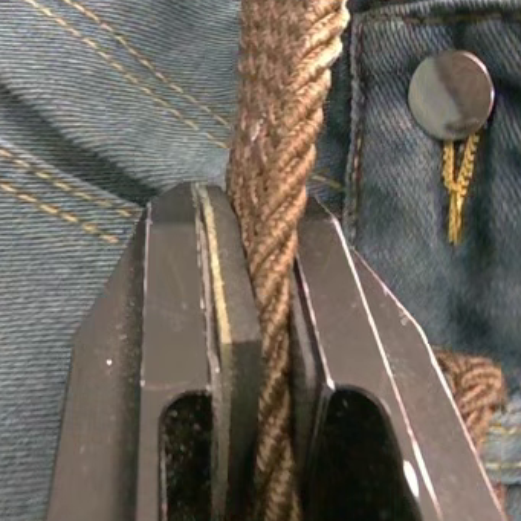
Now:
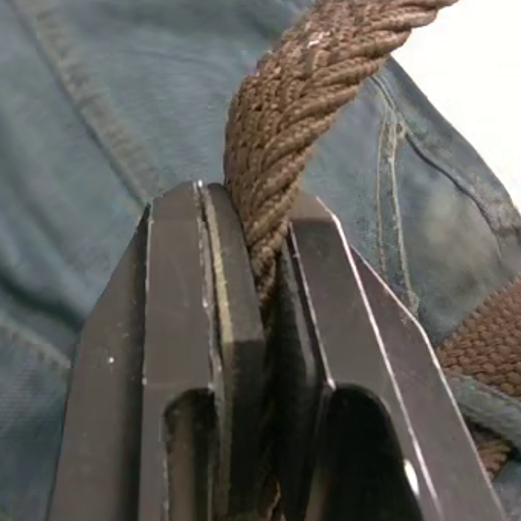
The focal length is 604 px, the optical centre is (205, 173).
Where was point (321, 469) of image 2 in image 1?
on the gripper
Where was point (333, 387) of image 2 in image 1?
on the gripper
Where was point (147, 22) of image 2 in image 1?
out of view
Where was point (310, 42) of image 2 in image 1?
moved
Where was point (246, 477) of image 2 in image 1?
on the gripper
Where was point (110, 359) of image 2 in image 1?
on the gripper
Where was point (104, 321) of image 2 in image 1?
on the gripper
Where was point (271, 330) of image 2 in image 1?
on the gripper
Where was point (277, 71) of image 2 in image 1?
moved
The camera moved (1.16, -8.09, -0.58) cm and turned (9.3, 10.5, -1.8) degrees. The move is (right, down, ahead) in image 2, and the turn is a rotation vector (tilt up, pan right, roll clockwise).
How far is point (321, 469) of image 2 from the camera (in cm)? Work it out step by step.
Same point in image 1: it moves with the camera, so can't triangulate
Estimated depth ~ 6.1 cm
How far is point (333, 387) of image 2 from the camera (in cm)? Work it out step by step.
Same point in image 1: it moves with the camera, so can't triangulate
Estimated depth ~ 5.7 cm
